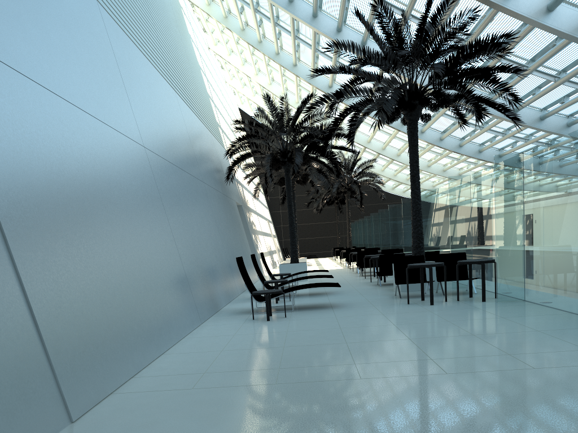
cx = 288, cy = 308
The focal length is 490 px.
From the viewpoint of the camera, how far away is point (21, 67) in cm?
496

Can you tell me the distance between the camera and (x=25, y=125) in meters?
4.69

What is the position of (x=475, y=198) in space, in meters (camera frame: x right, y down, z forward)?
(4.27, -2.51, 11.26)

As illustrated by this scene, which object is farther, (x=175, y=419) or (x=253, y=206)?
(x=253, y=206)

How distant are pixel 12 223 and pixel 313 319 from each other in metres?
5.43

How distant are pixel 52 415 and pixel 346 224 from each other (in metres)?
39.7

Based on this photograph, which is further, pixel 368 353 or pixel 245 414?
pixel 368 353

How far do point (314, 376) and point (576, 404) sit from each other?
227cm

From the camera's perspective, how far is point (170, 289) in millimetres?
7747

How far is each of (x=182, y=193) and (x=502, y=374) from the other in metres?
8.01

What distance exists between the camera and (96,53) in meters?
7.50

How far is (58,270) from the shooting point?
14.8 ft

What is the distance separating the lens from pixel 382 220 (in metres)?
22.8

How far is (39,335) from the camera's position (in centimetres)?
396

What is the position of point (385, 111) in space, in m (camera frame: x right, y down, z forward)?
(2.03, -4.14, 10.36)

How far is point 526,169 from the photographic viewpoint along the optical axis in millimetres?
8621

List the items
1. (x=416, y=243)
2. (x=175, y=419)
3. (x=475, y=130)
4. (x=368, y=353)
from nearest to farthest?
(x=175, y=419)
(x=368, y=353)
(x=416, y=243)
(x=475, y=130)

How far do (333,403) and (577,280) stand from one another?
202 inches

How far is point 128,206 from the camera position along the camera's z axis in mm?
6940

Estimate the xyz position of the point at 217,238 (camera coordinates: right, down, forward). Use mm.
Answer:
(-1922, -1851, 13146)

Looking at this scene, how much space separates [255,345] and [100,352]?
234 centimetres

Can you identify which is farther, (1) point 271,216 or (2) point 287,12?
(1) point 271,216

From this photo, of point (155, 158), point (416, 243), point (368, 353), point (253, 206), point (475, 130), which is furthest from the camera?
point (253, 206)
